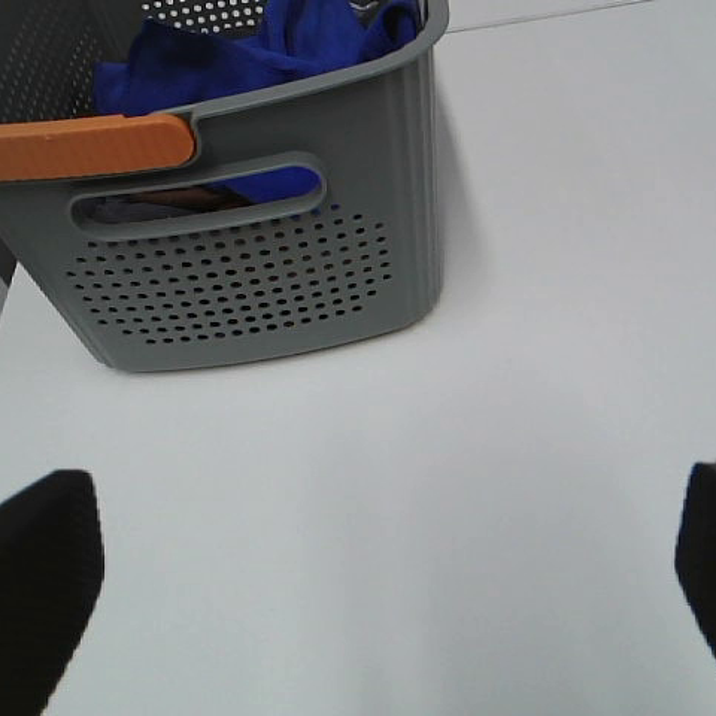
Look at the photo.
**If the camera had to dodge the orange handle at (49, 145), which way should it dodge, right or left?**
right

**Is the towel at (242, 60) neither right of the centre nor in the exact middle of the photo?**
yes

